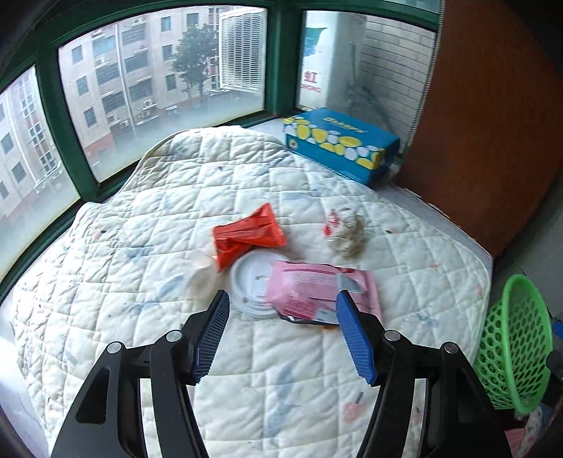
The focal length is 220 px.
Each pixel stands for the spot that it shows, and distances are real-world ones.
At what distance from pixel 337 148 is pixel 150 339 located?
1.404 ft

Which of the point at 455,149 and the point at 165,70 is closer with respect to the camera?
the point at 455,149

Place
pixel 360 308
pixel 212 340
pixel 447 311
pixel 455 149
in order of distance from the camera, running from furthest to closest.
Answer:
pixel 455 149, pixel 447 311, pixel 360 308, pixel 212 340

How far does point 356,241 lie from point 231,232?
6.58 inches

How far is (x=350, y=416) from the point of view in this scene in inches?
6.41

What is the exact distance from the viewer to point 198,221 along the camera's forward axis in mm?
330

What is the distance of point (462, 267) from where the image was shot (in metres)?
0.28

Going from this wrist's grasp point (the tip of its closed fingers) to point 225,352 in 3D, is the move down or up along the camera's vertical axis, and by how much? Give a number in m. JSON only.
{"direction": "down", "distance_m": 0.088}

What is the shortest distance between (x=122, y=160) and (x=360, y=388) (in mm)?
628

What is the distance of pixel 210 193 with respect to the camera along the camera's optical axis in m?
0.37

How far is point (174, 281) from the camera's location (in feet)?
0.85

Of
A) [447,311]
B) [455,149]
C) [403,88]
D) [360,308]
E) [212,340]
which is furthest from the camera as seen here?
[403,88]

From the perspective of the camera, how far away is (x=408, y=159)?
36.3 centimetres

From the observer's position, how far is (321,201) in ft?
1.19

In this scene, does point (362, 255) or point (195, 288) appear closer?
point (195, 288)

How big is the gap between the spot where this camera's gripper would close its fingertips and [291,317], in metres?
0.10

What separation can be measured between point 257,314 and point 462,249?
383mm

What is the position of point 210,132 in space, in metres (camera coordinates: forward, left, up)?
(0.451, 0.167, 0.254)

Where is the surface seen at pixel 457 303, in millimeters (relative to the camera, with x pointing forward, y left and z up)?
(238, -269, -97)

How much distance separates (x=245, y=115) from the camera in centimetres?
59.9

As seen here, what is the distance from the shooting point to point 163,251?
0.29 metres

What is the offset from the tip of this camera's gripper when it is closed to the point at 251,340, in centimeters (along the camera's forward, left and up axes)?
(8.9, 3.2, -7.7)

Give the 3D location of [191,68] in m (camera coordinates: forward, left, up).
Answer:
(0.380, 0.223, 0.425)

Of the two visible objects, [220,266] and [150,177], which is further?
[150,177]

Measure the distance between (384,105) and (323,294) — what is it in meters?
1.06

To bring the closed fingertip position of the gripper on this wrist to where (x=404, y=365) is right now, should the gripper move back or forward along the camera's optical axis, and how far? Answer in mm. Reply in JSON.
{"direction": "back", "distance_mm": 74}

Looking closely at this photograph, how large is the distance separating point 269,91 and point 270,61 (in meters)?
0.11
